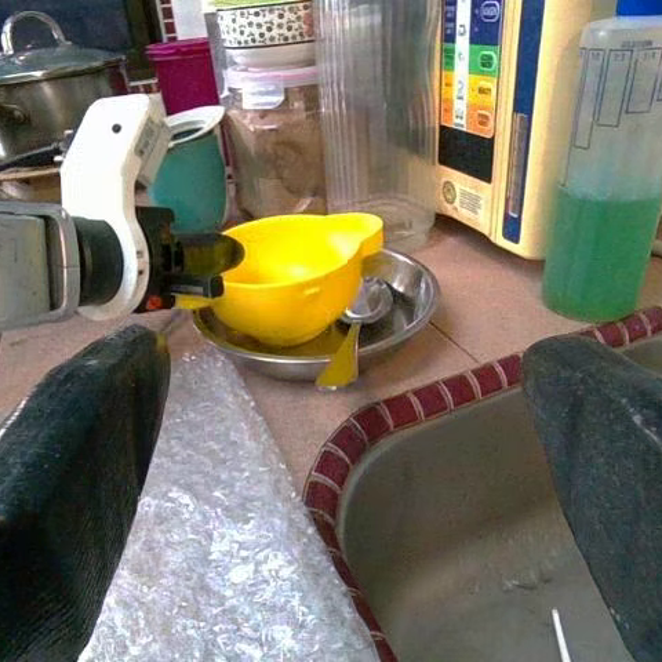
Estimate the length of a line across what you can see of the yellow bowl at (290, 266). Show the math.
Actual size: about 8.6 cm
Edge pixels: (226, 233), (353, 300)
Apparent size = sqrt((353 - 226)^2 + (300 - 233)^2) = 144 px
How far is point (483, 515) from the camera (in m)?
0.36
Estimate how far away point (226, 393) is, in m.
0.31
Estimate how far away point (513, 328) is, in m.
0.36
